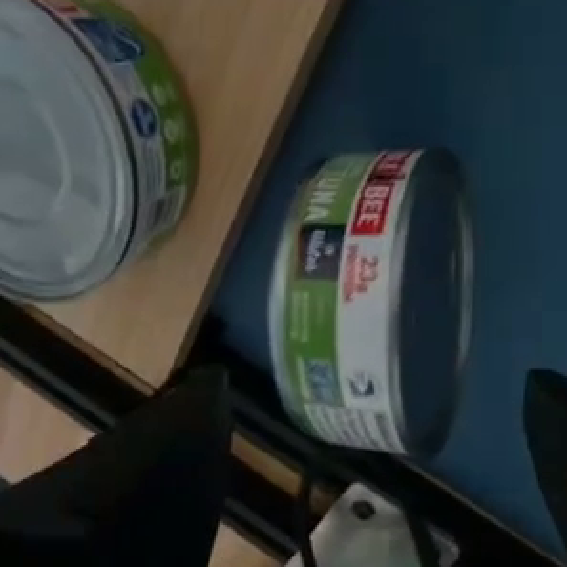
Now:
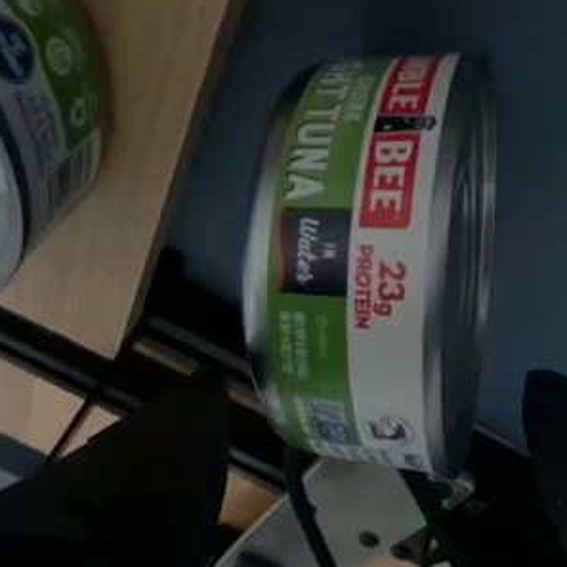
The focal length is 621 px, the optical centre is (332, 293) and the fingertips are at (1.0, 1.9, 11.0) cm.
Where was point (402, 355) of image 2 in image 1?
[372, 321]
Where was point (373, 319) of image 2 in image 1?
[354, 295]
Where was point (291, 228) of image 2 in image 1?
[306, 237]
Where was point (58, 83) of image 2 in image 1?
[168, 146]
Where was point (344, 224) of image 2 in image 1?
[341, 234]
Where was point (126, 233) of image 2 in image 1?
[189, 274]
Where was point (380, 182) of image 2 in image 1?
[366, 209]
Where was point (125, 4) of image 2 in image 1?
[215, 112]
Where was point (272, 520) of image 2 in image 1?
out of view
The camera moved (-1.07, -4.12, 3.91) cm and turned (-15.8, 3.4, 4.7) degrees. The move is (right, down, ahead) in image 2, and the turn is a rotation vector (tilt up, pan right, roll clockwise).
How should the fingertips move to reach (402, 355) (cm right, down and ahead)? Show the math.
Match in image 1: (372, 321)
Lens distortion: small
Corrected for the turn = (372, 321) rotated by (15.8, -3.4, -4.7) degrees = (331, 145)
Parallax in y = 145 − 355 = -210 px
Pixels from centre = 145 − 293 = -148 px
Depth = (focal length × move down − pixels from centre × move ahead) ÷ parallax = (621 × (-4.12) − (-148) × 3.91) ÷ (-210) = (-2558.52 − (-578.68)) ÷ (-210) = -1979.84 ÷ (-210) = 9.4 cm
Right of the camera = (x − centre x) × depth ÷ focal length = (402 − 332) × 9.4 ÷ 621 = 1.1 cm
Down from the camera = (y − centre y) × depth ÷ focal length = (355 − 293) × 9.4 ÷ 621 = 0.9 cm
Offset = (right, down, depth) − fingertips = (1.1, 0.9, 9.4) − (1.0, 1.9, 11.0) = (0.1, -1.0, -1.6) cm
Would the fingertips close on that exact spot? maybe
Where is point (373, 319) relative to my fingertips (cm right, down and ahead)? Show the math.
Match in image 1: (354, 295)
Lens distortion: small
Corrected for the turn = (354, 295) rotated by (15.8, -3.4, -4.7) degrees = (310, 119)
Parallax in y = 119 − 319 = -200 px
Pixels from centre = 119 − 293 = -174 px
Depth = (focal length × move down − pixels from centre × move ahead) ÷ parallax = (621 × (-4.12) − (-174) × 3.91) ÷ (-200) = (-2558.52 − (-680.34)) ÷ (-200) = -1878.18 ÷ (-200) = 9.4 cm
Right of the camera = (x − centre x) × depth ÷ focal length = (373 − 332) × 9.4 ÷ 621 = 0.6 cm
Down from the camera = (y − centre y) × depth ÷ focal length = (319 − 293) × 9.4 ÷ 621 = 0.4 cm
Offset = (right, down, depth) − fingertips = (0.6, 0.4, 9.4) − (1.0, 1.9, 11.0) = (-0.4, -1.5, -1.6) cm
Would the fingertips close on that exact spot? no
